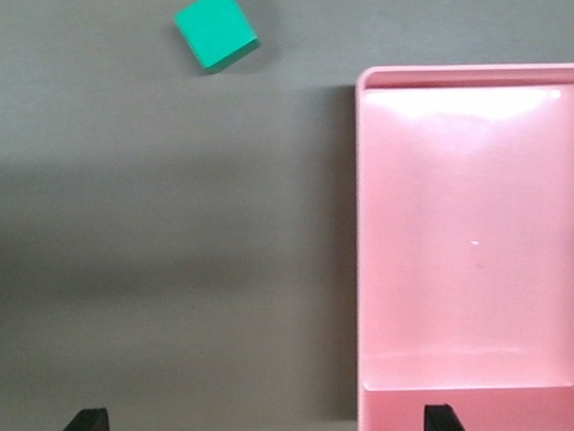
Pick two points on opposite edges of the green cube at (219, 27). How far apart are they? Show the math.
Physical span ≈ 5.0 cm
Endpoints: (189, 46), (244, 13)
Span in pixels = √((244 − 189)² + (46 − 13)²) = 64 px
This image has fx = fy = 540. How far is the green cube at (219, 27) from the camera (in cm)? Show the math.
Depth = focal length × physical span ÷ span in pixels = 540 × 5.0 ÷ 64 = 42.2 cm
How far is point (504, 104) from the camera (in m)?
0.481
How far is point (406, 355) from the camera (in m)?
0.533
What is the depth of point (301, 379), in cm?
54.0
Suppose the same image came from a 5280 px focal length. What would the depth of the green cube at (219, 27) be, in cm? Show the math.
Depth = focal length × physical span ÷ span in pixels = 5280 × 5.0 ÷ 64 = 412.5 cm
